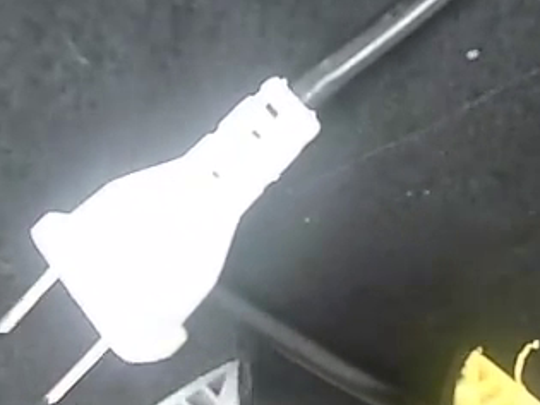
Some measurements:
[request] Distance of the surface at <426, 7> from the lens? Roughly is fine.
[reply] ~10 centimeters
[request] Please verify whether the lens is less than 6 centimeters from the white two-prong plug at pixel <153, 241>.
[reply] nope
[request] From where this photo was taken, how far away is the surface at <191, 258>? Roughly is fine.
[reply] ~11 centimeters
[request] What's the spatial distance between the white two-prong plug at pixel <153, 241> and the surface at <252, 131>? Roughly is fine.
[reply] ~2 centimeters
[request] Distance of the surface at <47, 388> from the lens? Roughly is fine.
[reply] ~13 centimeters
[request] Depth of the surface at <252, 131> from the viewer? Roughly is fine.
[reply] ~11 centimeters
